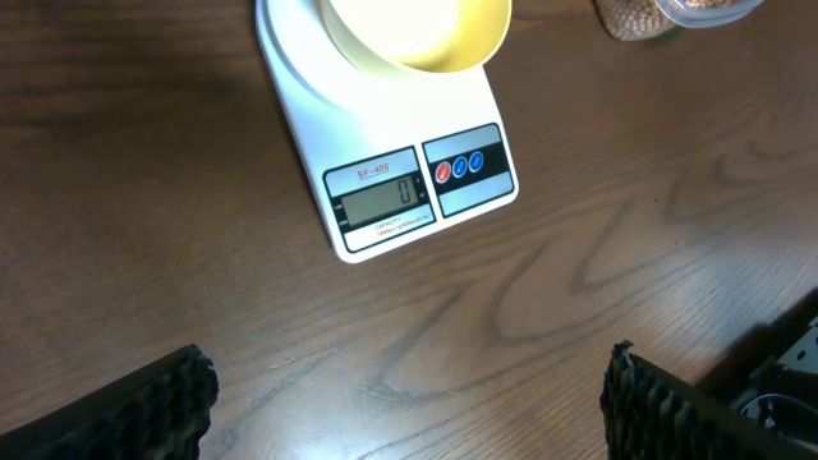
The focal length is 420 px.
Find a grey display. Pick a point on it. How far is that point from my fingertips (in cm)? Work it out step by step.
Where the fingertips would meet: at (408, 376), depth ≈ 9.5 cm
Grey display: at (385, 198), depth ≈ 27.7 cm
Forward = object depth − fingertip depth = 27.7 − 9.5 = 18.2 cm
Right of the fingertips ≈ -1.7 cm
Down from the fingertips ≈ -5.5 cm
Distance = √(forward² + right² + down²) = √(18.2² + (-1.7)² + (-5.5)²) = 19.1 cm
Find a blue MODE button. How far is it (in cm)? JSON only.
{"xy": [476, 160], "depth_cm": 30.7}
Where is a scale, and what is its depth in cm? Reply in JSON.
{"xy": [401, 142], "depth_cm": 28.2}
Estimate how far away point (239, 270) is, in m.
0.255
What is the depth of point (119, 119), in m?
0.239
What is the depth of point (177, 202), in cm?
24.6
